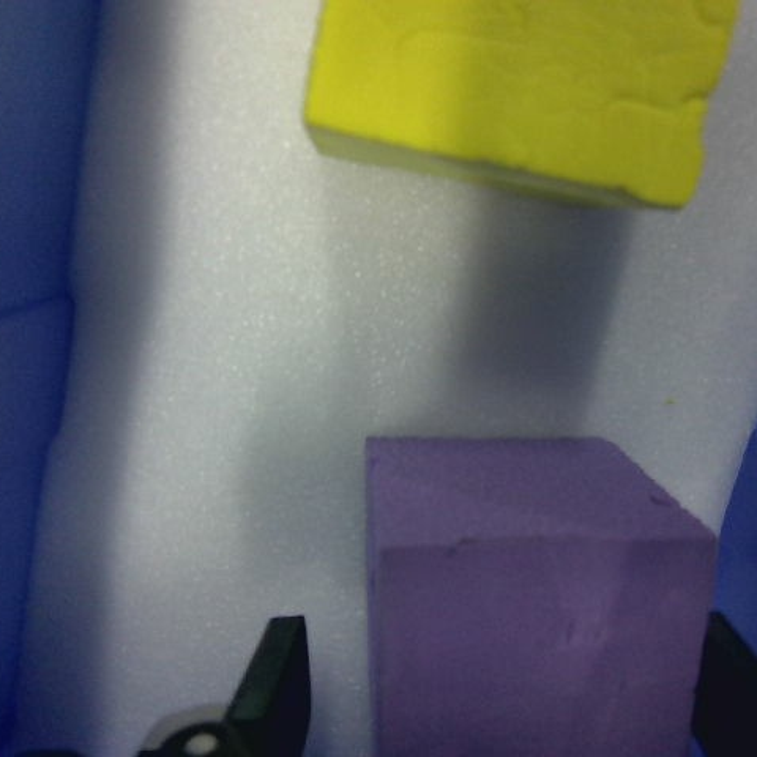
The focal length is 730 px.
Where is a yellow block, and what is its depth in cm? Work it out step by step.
Location: (519, 89)
Opposite edges: (305, 104), (707, 104)
Apparent size = 707 - 305 = 402 px
Physical size ≈ 6.0 cm
Distance = focal length × physical size / apparent size = 730 × 6.0 / 402 = 10.9 cm
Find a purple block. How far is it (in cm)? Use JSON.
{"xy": [541, 600], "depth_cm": 12.6}
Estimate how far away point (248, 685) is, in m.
0.119
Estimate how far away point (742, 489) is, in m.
0.191
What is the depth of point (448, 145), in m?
0.108
